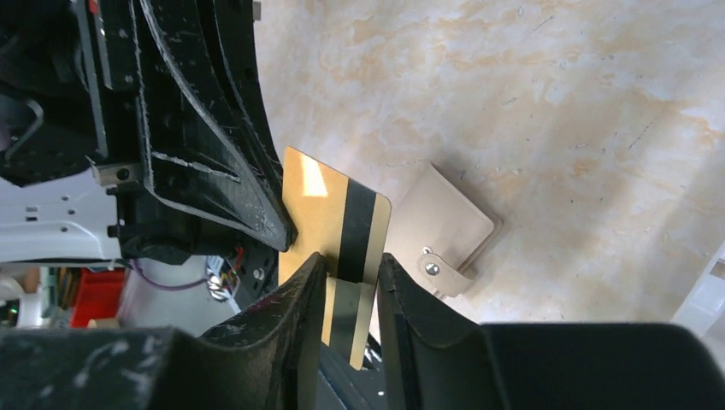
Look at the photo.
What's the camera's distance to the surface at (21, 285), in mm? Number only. 1127
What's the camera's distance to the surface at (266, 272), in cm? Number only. 43.6
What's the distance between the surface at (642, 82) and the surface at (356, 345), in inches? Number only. 8.9
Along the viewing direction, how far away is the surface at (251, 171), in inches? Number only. 6.0
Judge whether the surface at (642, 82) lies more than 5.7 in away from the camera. Yep
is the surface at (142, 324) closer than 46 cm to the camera Nope
